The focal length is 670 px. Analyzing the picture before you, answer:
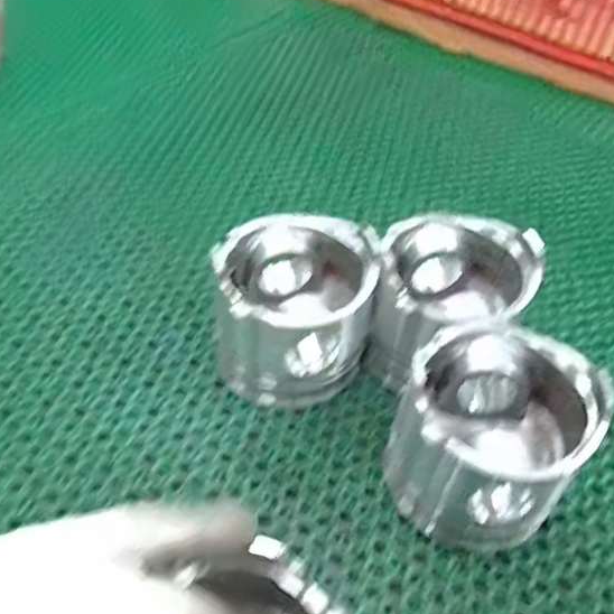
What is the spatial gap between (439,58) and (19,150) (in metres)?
0.431

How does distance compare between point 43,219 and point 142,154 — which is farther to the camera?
point 142,154

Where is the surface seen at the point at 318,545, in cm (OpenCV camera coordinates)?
(0.6, 12.3, 34.5)

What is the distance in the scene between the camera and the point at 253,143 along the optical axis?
1.935ft

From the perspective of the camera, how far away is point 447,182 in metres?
0.566

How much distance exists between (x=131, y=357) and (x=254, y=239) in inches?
4.28

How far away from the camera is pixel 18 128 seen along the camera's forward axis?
57.1 cm

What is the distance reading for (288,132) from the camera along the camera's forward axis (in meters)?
0.604

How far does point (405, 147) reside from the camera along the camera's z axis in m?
0.597

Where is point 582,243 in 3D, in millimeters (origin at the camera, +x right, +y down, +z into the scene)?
(213, -49, 521)

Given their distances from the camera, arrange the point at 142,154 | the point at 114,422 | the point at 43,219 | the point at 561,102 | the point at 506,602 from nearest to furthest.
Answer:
the point at 506,602, the point at 114,422, the point at 43,219, the point at 142,154, the point at 561,102

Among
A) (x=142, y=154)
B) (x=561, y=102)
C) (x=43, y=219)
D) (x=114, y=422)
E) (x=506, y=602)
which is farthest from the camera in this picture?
(x=561, y=102)

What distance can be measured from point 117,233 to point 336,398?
8.56 inches

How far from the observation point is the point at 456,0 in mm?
740

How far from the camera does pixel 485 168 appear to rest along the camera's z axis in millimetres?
584

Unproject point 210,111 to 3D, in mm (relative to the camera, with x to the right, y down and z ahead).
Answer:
(-90, -182, 618)

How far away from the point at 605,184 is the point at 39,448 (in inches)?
19.42

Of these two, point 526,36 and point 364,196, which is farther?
point 526,36

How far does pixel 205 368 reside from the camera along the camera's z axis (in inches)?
16.41

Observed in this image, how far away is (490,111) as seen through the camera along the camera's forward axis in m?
0.644

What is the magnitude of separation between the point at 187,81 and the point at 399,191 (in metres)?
0.247

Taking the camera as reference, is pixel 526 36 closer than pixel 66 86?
No

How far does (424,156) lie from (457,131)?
55mm
